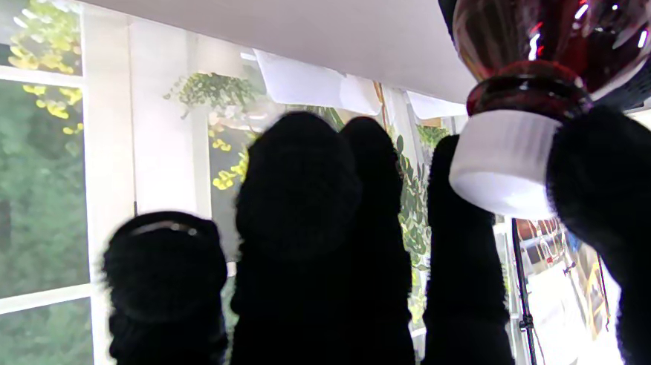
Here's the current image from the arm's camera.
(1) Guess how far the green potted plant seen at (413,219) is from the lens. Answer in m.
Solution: ~0.887 m.
